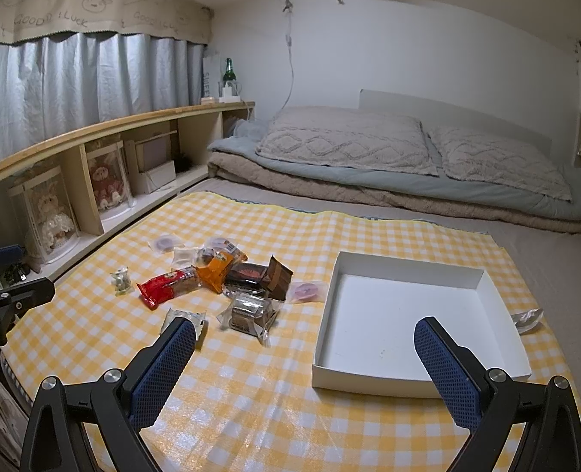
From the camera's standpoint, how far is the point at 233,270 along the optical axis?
490 millimetres

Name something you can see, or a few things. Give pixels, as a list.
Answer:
- bed (567, 261)

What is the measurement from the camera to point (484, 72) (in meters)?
0.879

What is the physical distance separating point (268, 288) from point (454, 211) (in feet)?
2.442

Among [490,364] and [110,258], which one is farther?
[110,258]

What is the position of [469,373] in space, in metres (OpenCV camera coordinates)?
(0.056, 0.043, 0.061)

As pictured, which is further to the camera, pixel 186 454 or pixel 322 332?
pixel 322 332

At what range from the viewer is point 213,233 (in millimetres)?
656

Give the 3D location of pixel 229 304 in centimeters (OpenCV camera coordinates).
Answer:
(-10.8, 12.0, 44.6)

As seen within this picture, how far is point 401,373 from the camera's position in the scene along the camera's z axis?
0.309m

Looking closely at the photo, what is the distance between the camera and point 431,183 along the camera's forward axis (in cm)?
83.4

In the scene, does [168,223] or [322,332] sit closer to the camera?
[322,332]

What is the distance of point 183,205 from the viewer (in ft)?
2.468

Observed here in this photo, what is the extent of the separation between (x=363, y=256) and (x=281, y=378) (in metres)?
0.283

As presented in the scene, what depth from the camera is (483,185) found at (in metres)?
0.782

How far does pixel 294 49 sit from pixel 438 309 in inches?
54.44

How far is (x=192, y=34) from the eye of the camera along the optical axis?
1.070 meters

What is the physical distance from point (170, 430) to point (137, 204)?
0.732m
